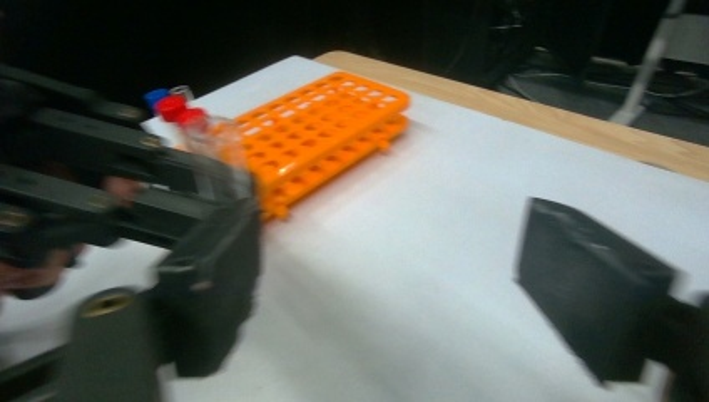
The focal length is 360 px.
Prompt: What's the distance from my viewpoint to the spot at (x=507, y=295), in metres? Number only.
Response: 0.256

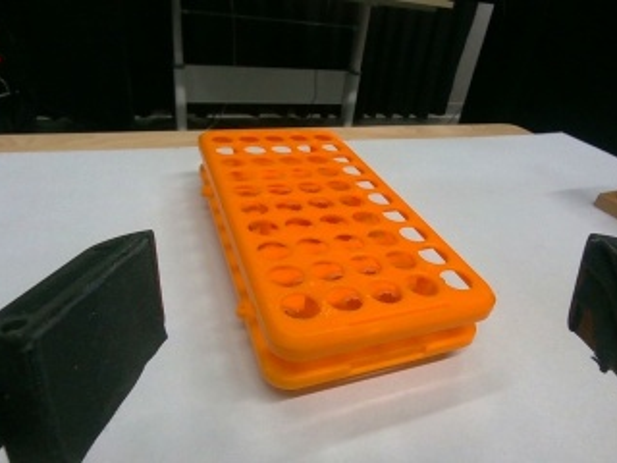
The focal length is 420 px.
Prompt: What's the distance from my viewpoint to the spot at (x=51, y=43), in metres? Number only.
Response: 1.587

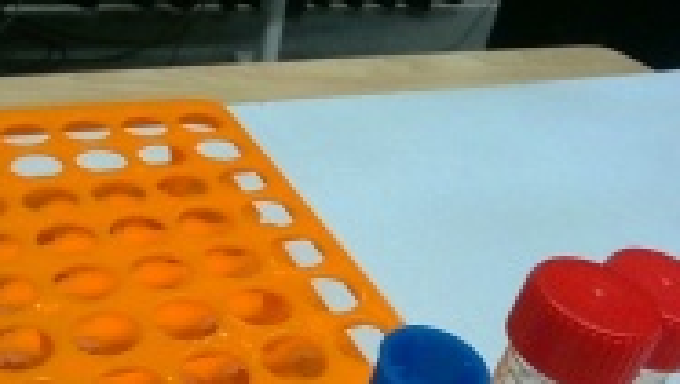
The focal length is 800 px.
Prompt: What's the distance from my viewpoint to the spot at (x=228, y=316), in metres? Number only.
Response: 0.220

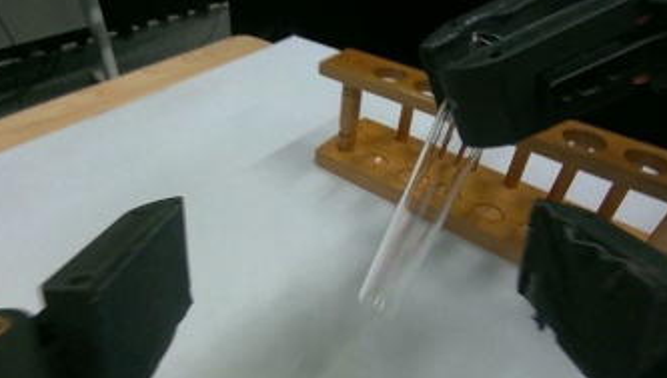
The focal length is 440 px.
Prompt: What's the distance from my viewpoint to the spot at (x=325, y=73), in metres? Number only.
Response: 0.297

